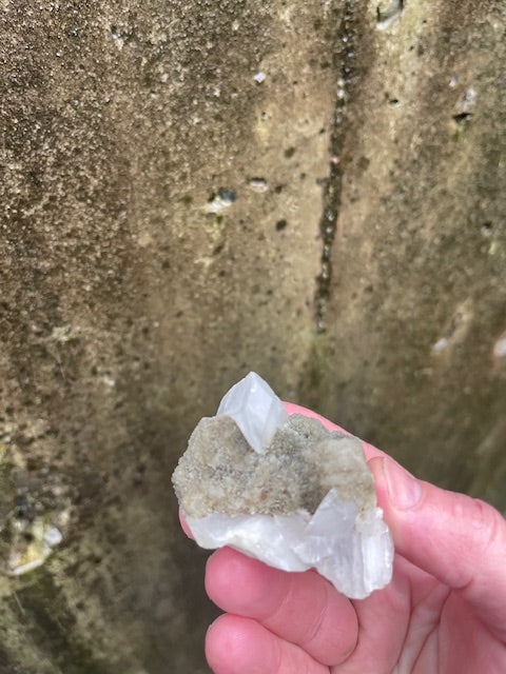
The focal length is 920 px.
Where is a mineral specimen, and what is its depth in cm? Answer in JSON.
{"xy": [285, 491], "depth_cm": 21.9}
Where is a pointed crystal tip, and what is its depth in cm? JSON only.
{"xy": [254, 411], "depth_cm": 22.5}
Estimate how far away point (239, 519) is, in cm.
22.3
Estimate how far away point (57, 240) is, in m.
0.25
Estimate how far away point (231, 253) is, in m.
0.28
